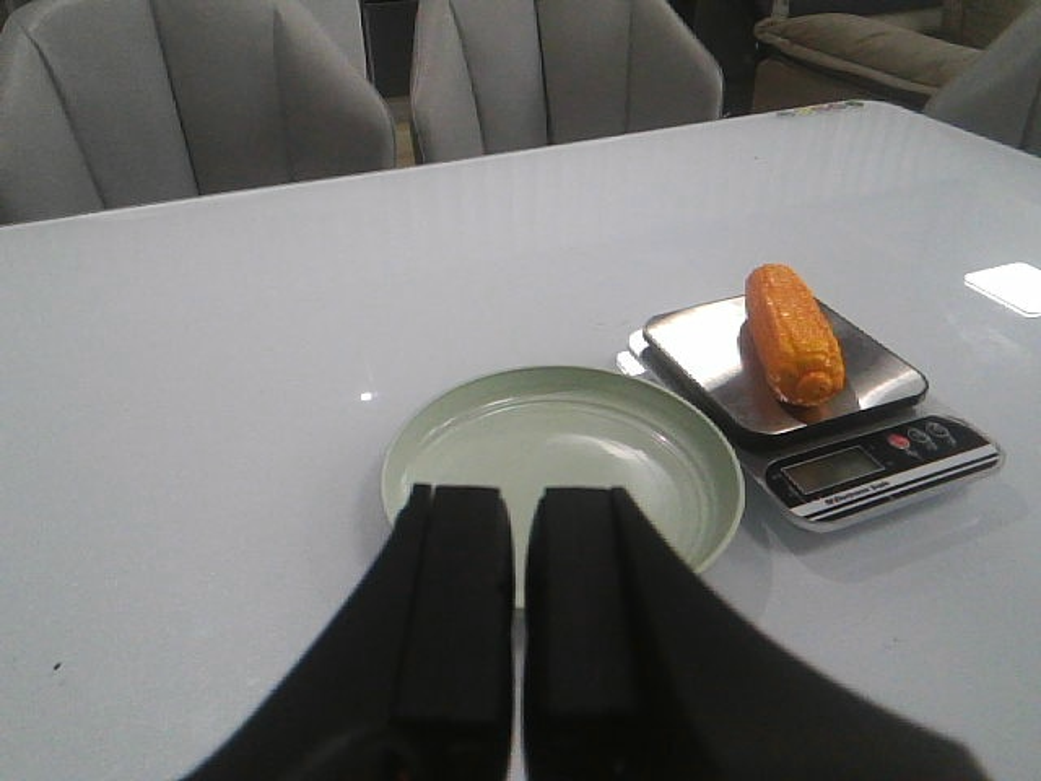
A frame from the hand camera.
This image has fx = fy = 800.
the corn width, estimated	0.044 meters
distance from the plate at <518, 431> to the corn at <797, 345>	0.173 meters
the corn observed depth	0.453 meters
